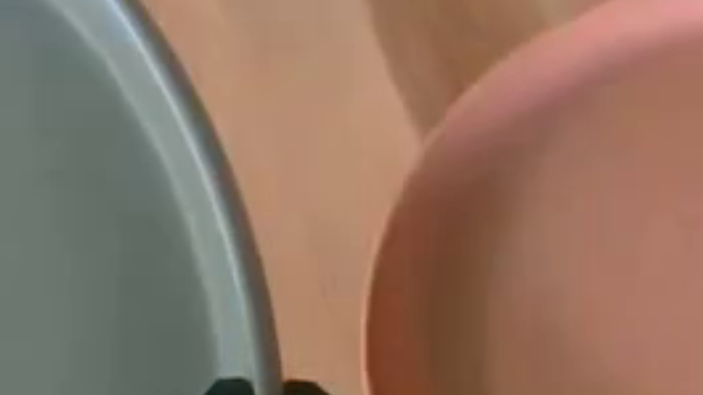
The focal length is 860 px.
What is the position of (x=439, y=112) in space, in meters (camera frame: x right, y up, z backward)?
(0.024, 0.024, -0.260)

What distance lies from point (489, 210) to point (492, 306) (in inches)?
1.09

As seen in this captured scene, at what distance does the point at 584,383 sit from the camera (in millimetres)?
250

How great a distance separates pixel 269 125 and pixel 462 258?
7.4 centimetres

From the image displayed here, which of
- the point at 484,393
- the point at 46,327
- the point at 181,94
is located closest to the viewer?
the point at 181,94

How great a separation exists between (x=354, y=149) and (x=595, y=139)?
2.66 inches

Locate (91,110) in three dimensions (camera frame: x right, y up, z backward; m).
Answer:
(-0.035, 0.012, -0.113)

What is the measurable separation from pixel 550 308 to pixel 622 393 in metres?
0.029

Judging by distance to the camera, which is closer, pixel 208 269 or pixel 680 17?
pixel 208 269

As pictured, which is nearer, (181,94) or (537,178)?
(181,94)

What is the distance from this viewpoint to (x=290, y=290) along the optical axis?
278mm

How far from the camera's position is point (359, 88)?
0.875ft

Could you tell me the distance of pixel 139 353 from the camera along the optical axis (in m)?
0.114

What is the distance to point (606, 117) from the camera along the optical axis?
245 mm

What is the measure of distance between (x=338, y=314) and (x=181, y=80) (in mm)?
182

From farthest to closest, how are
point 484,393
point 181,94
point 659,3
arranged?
point 484,393
point 659,3
point 181,94

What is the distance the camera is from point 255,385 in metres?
0.099

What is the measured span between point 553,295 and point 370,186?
2.40 inches

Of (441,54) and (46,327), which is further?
(441,54)

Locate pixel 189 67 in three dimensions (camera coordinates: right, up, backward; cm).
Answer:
(-5.4, 4.3, -28.5)

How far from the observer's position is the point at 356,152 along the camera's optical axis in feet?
0.880

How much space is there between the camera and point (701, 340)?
24.1 centimetres

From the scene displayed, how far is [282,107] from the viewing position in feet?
0.903
